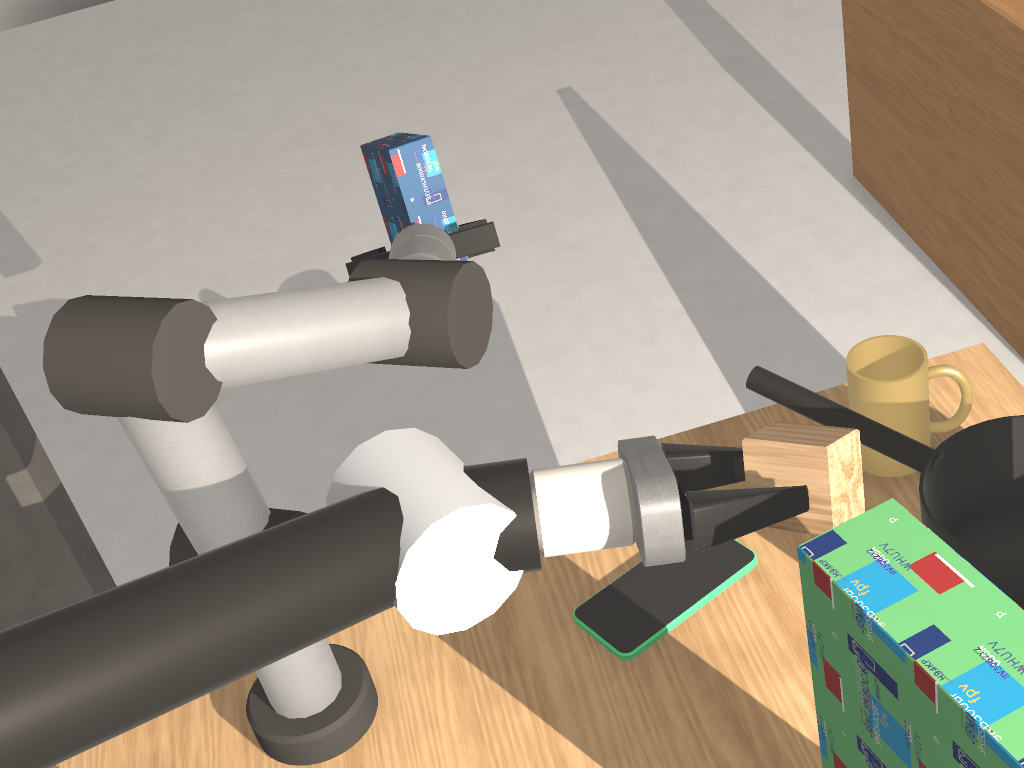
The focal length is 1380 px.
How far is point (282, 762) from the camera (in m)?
1.097
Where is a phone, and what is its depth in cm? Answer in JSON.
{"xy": [660, 597], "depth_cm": 114.9}
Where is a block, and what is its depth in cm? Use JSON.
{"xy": [809, 466], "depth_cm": 85.5}
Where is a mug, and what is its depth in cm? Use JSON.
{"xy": [899, 395], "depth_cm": 116.3}
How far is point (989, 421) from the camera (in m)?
1.108
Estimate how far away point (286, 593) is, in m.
0.762
